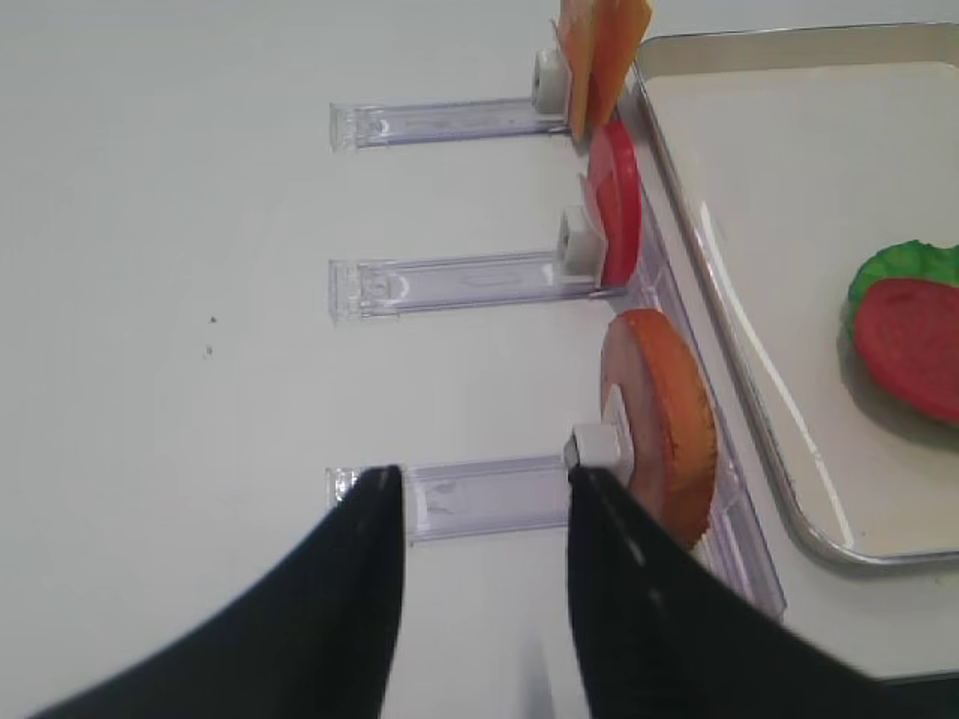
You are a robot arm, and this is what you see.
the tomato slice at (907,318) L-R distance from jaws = right: 20.8 cm
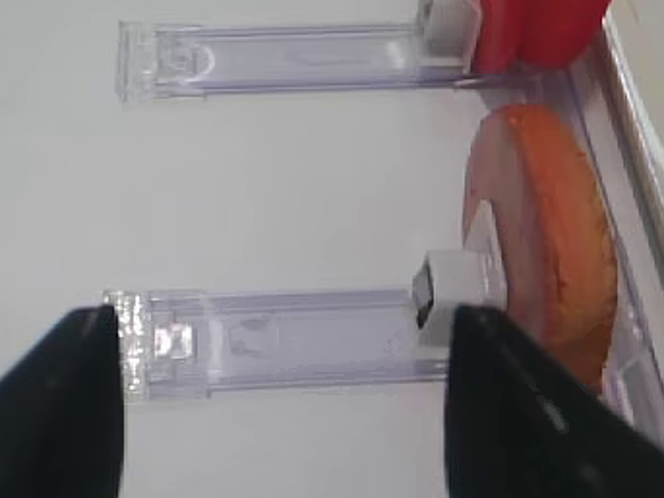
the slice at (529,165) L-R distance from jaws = right: 6.8 cm
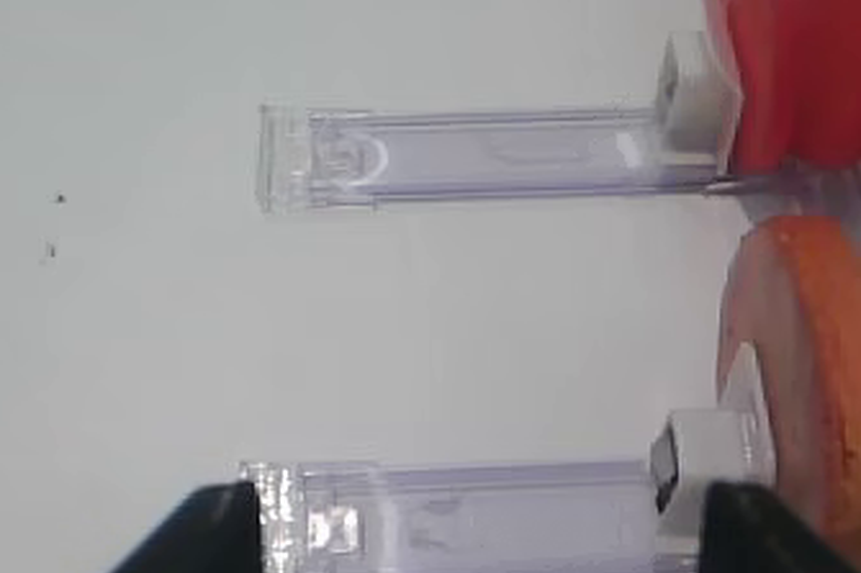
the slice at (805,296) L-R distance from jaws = right: 6.8 cm
